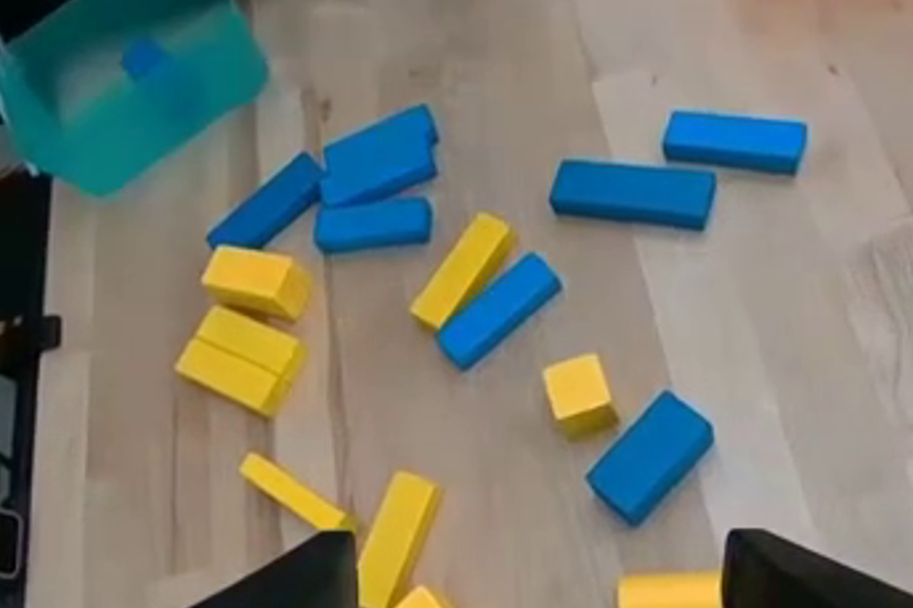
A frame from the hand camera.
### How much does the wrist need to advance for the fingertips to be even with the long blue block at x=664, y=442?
29.1 cm

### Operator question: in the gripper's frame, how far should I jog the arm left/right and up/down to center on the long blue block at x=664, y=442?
right: 8.6 cm, then down: 10.2 cm

